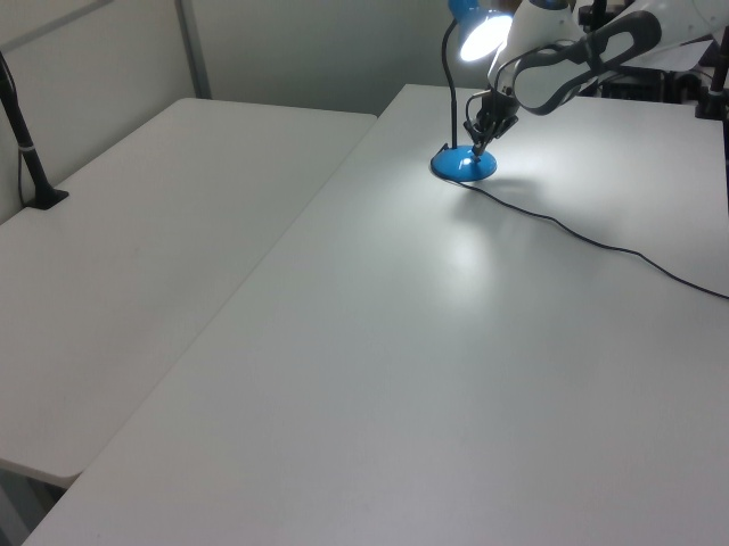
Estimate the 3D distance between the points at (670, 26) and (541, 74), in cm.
19.8
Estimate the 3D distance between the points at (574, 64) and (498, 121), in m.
0.308
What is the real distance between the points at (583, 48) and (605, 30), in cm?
4.0
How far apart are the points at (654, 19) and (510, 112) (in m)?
0.363
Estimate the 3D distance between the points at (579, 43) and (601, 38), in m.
0.037
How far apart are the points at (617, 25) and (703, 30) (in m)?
0.117
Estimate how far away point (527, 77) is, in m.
1.132
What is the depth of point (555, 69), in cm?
110.3
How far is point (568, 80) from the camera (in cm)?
109.9
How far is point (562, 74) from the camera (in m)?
1.100
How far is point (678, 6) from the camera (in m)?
0.981
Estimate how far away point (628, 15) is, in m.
1.013
